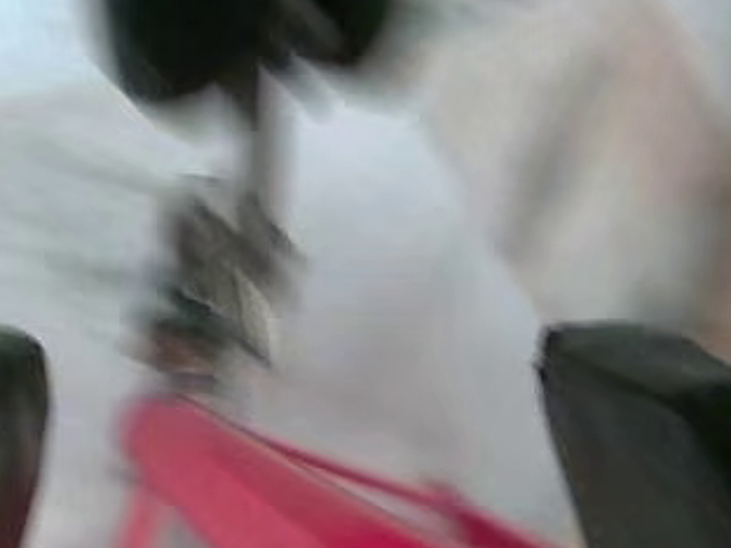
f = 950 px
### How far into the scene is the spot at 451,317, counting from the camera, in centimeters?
89.7 cm

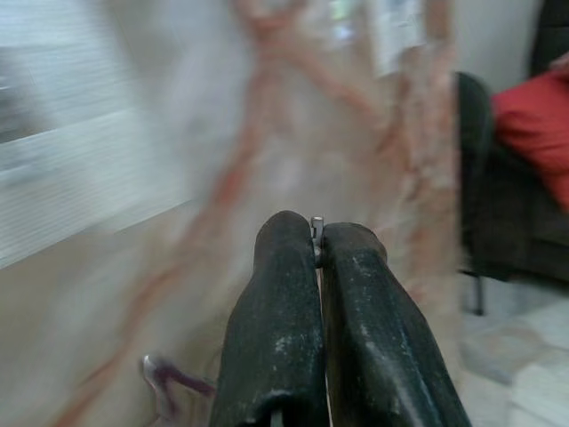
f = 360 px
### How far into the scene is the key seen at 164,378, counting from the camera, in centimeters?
15.6 cm

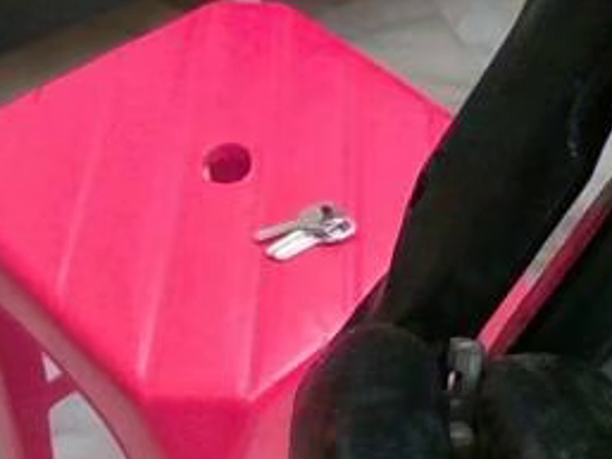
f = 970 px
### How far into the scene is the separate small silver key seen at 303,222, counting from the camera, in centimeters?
51.1 cm

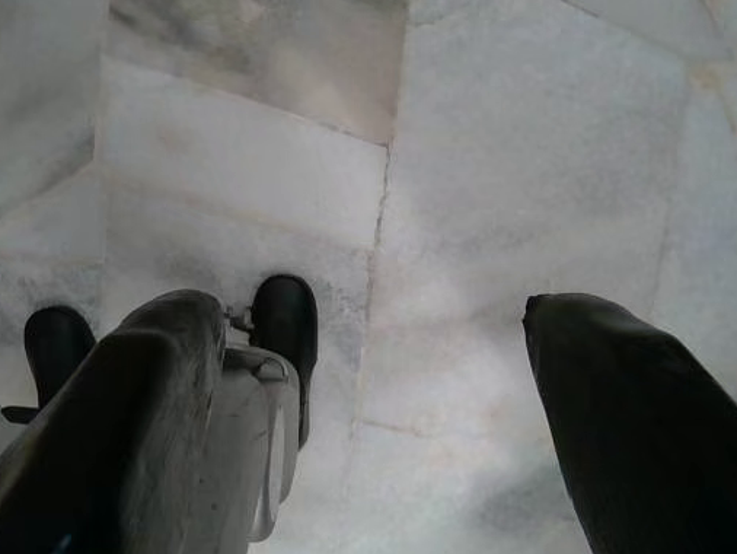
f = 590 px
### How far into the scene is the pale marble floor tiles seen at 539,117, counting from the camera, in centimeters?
63.8 cm

